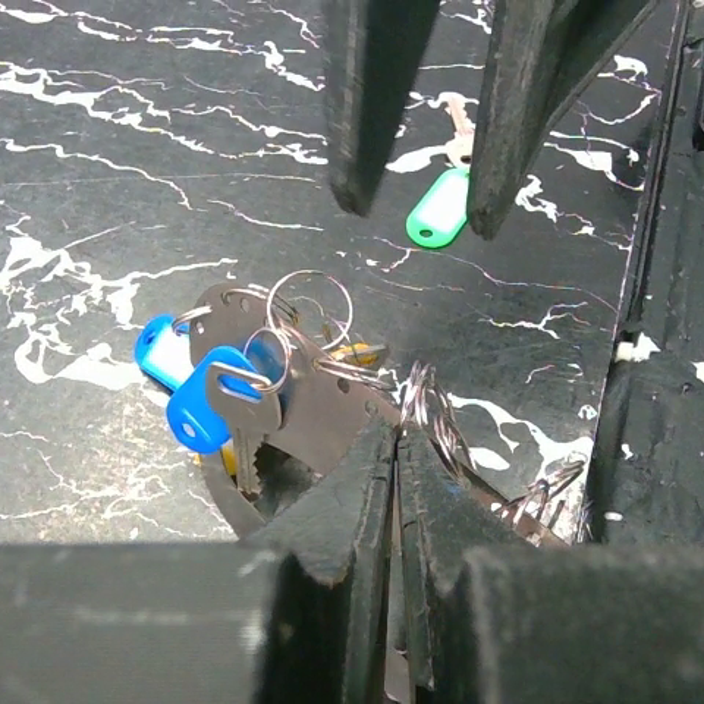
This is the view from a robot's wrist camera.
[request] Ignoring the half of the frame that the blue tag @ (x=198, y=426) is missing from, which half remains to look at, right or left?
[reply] left
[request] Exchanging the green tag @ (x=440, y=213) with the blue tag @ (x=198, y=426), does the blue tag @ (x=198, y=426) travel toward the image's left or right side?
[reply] right
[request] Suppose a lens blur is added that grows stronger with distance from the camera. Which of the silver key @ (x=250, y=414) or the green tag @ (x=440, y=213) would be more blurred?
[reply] the green tag
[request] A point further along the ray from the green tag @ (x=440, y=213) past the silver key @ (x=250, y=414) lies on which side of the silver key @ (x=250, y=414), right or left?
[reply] left
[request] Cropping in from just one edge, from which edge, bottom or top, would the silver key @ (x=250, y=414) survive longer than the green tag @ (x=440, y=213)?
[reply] top
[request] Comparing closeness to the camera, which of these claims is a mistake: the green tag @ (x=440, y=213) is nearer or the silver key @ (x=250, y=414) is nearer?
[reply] the green tag is nearer
